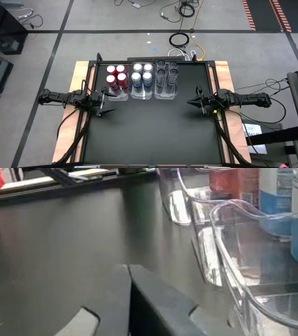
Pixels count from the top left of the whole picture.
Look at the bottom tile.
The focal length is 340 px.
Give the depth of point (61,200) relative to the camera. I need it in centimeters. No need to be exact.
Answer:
Roughly 71 centimeters.
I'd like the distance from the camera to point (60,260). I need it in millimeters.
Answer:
Roughly 477 millimeters.
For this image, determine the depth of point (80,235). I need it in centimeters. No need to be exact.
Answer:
Depth: 55 centimeters.
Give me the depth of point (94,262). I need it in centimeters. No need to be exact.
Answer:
It's about 46 centimeters away.
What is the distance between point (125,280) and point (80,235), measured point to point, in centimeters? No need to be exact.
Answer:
Somewhere around 47 centimeters.
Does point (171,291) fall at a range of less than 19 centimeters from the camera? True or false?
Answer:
True.
